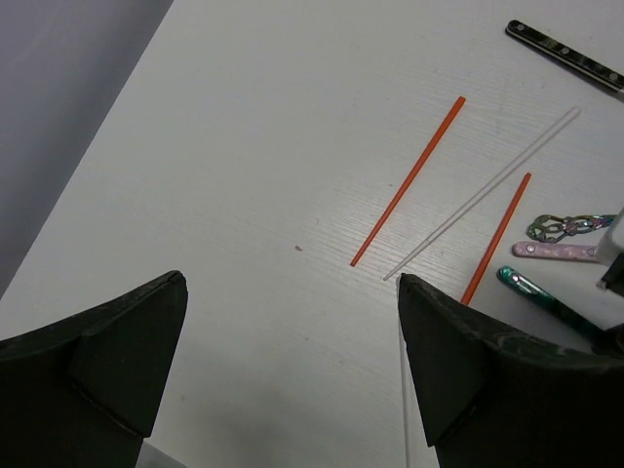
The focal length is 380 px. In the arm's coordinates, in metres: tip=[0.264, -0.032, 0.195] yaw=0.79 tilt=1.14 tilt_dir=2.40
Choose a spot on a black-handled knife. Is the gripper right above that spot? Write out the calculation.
Black-handled knife: at (517, 29)
Going straight down, the gripper lands at: (318, 311)
Offset right in the image ≈ 0.191 m
Offset up in the image ≈ 0.261 m
Image right, in the arm's axes = (cos(yaw), sin(yaw)) = (cos(0.79), sin(0.79)) = (0.704, 0.710)
Image up, in the arm's axes = (-sin(yaw), cos(yaw)) = (-0.710, 0.704)
Move = offset right · image right + offset up · image up = 0.191 · (0.704, 0.710) + 0.261 · (-0.710, 0.704) = (-0.051, 0.319) m
Target = tip + move = (0.264, -0.032) + (-0.051, 0.319) = (0.213, 0.287) m
Length of the move = √((-0.051)² + 0.319²) = 0.323 m
Lined up (within 0.02 m)? 0.323 ≥ 0.02, so no
